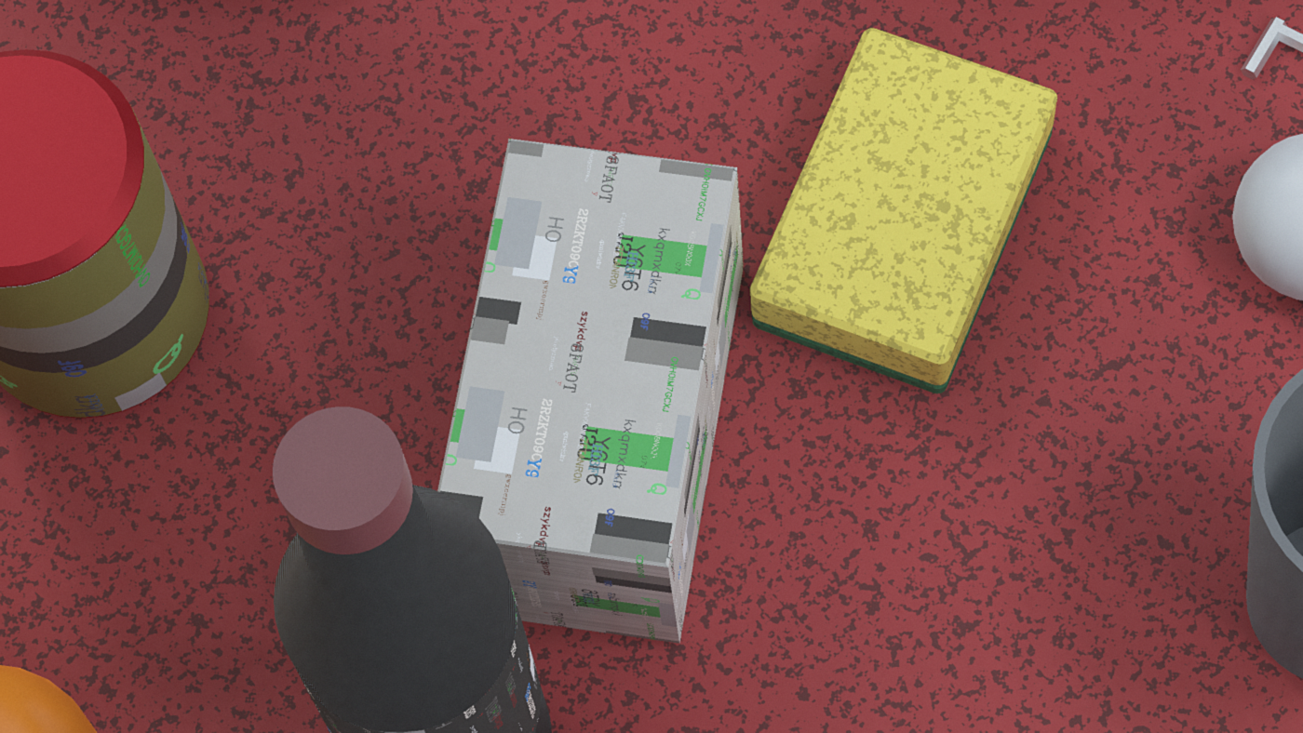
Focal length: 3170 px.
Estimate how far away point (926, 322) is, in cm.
94.7
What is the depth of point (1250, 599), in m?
0.919
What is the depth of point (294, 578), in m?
0.782
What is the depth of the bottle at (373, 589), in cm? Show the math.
Physical size ≈ 5.9 cm
Edges: (275, 619), (500, 552)
Size in the image = √((500 − 275)² + (619 − 552)²) = 235 px
Distance from the camera = focal length × physical size ÷ size in the image = 3170 × 5.9 ÷ 235 = 79.6 cm
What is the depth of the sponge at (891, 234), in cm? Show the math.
Physical size ≈ 10.1 cm
Edges: (840, 358), (963, 60)
Size in the image = √((963 − 840)² + (358 − 60)²) = 322 px
Distance from the camera = focal length × physical size ÷ size in the image = 3170 × 10.1 ÷ 322 = 99.4 cm
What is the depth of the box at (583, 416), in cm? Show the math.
Physical size ≈ 14.1 cm
Edges: (549, 624), (628, 153)
Size in the image = √((628 − 549)² + (624 − 153)²) = 478 px
Distance from the camera = focal length × physical size ÷ size in the image = 3170 × 14.1 ÷ 478 = 93.5 cm
